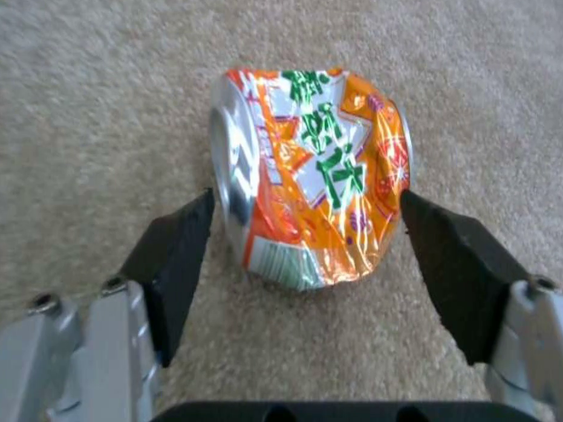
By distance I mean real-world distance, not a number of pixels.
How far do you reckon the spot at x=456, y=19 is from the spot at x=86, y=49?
approx. 0.410 metres
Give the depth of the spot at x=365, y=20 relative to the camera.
approx. 0.310 metres
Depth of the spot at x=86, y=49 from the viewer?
approx. 0.204 metres
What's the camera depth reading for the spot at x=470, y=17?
approx. 0.384 metres
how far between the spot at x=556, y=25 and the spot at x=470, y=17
approx. 0.200 metres
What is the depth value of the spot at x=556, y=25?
approx. 0.457 metres
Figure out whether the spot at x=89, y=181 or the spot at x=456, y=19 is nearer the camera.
the spot at x=89, y=181
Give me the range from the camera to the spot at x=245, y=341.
approx. 0.162 metres
